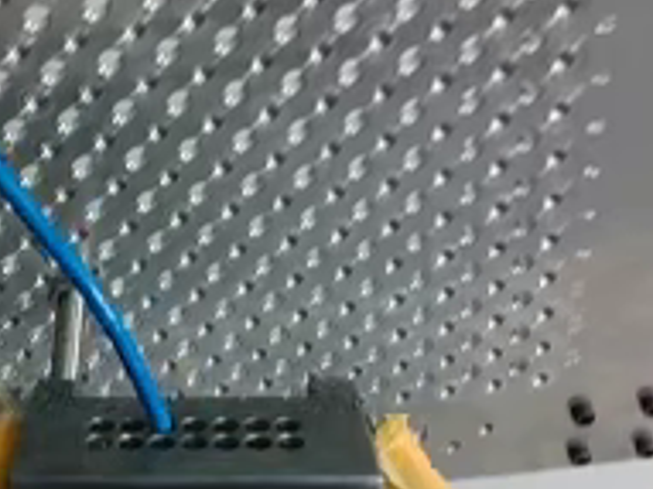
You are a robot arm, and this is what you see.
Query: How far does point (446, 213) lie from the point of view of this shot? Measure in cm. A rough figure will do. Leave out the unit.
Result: 41
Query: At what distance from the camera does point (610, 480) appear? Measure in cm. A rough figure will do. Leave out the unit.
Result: 105
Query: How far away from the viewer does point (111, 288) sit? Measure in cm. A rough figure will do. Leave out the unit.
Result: 41
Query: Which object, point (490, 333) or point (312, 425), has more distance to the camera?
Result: point (490, 333)
